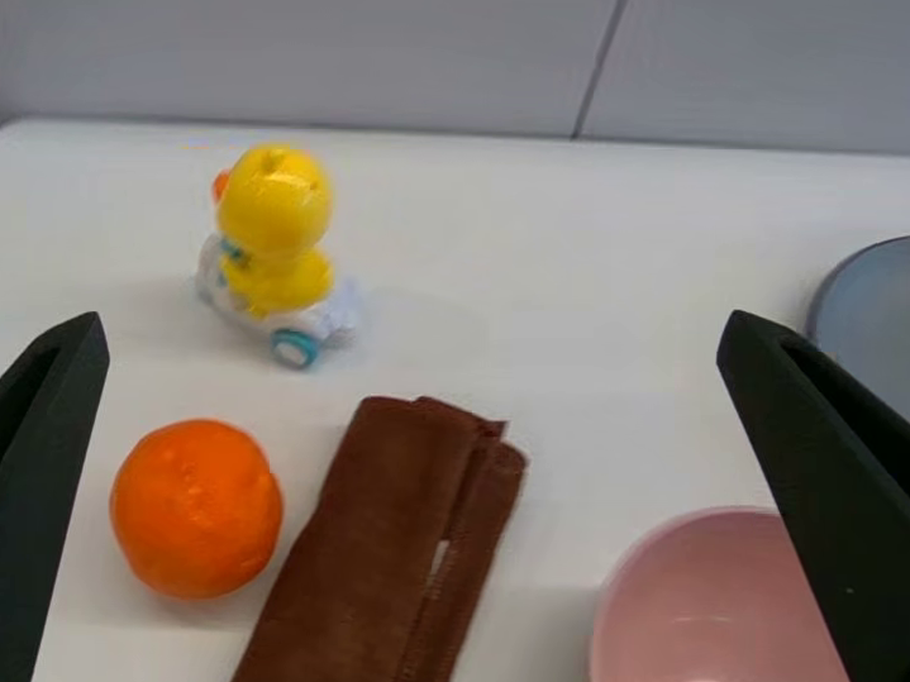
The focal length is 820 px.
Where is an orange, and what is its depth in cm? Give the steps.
Location: (196, 509)
Edge pixels: (159, 430), (235, 591)
Span in pixels = sqrt((235 - 159)^2 + (591 - 430)^2) = 178 px
Actual span ≈ 7.6 cm
Depth = focal length * actual span / span in pixels = 820 * 7.6 / 178 = 35.0 cm
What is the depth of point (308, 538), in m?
0.364
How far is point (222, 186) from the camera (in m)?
0.392
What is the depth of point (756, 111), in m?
0.540
